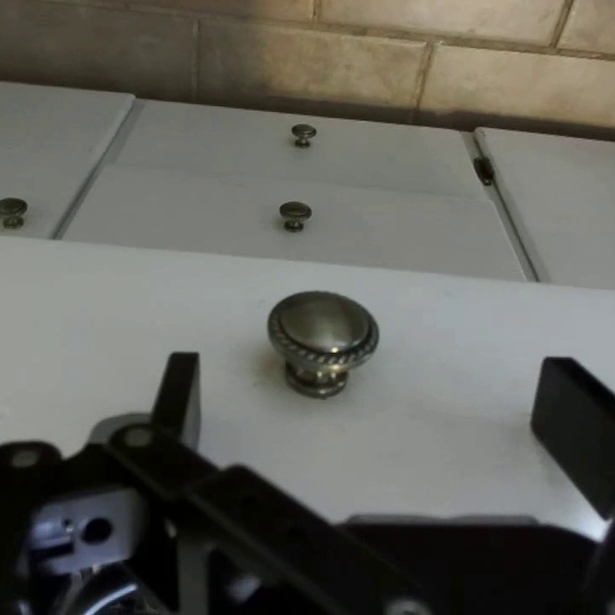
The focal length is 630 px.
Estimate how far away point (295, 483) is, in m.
0.154
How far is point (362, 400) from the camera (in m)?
0.178
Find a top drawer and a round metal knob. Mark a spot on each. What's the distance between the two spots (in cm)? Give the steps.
Top drawer: pixel (197, 139), depth ≈ 73.3 cm
Round metal knob: pixel (296, 212), depth ≈ 56.8 cm
Difference across the image ≈ 15.1 cm
Depth difference = 73.3 − 56.8 = 16.5 cm
Straight-line distance = √(difference across the image² + depth difference²) = √(15.1² + 16.5²) = 22.4 cm
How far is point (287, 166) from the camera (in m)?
0.691
